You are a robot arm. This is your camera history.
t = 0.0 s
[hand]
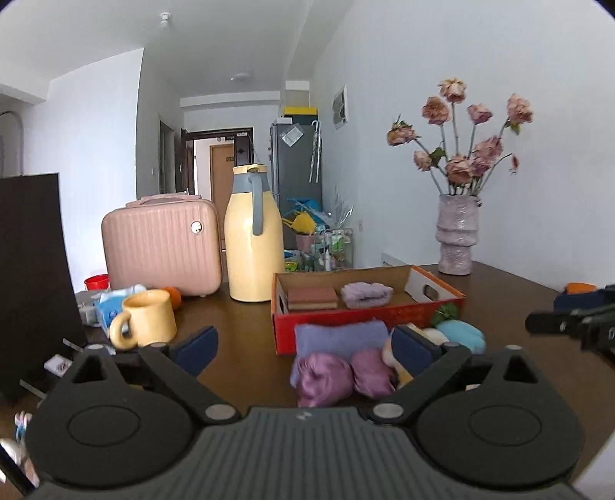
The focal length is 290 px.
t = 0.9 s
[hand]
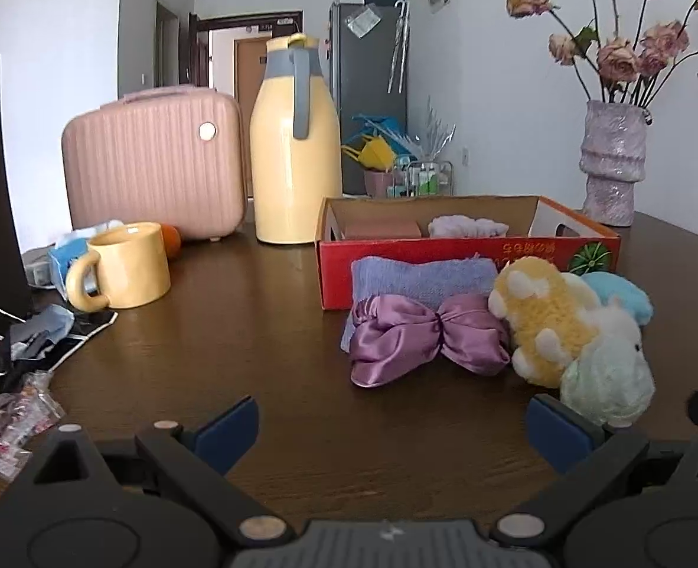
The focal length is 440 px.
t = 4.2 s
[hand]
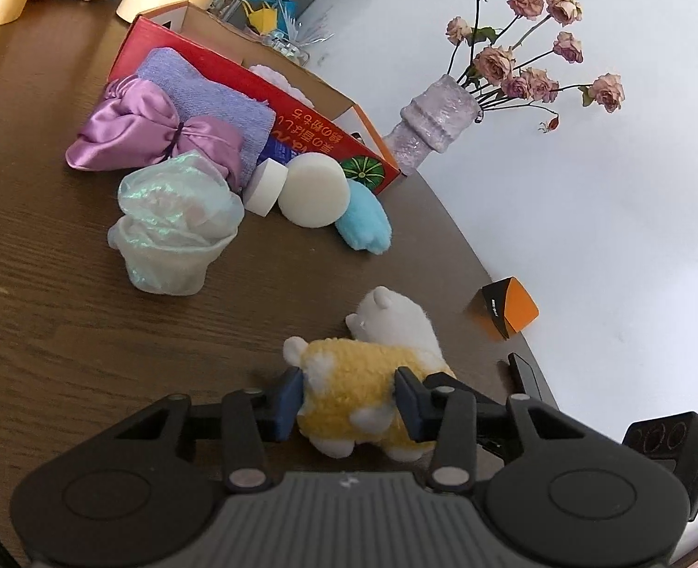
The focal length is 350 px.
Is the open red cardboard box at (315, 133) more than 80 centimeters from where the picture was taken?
no
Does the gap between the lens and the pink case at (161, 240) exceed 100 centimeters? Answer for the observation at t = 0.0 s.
no
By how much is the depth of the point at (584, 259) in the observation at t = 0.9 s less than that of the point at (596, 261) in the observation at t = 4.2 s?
15.5 centimeters
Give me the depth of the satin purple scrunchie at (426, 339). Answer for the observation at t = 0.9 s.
roughly 30.6 centimeters
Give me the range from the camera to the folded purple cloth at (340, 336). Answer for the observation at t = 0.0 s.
roughly 37.8 centimeters
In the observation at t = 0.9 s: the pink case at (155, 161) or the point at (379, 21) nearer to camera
the pink case at (155, 161)
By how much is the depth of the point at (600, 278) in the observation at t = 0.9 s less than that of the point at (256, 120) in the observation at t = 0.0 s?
403.4 centimeters
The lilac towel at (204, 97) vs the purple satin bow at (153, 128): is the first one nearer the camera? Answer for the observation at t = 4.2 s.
no
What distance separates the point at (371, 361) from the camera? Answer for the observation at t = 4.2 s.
roughly 14.7 centimeters
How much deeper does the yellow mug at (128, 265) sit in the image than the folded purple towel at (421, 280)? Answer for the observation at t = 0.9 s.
roughly 7.4 centimeters
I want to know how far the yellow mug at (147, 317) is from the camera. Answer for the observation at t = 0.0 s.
roughly 42.6 centimeters
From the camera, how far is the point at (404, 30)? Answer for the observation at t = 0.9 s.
roughly 280.9 centimeters
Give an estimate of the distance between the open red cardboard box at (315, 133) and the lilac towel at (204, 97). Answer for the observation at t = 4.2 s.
roughly 13.6 centimeters
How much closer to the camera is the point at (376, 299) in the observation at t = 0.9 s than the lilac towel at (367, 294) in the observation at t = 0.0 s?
25.6 centimeters
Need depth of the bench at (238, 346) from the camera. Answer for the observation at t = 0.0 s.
roughly 45.8 centimeters
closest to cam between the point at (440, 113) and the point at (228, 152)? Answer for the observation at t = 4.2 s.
the point at (228, 152)
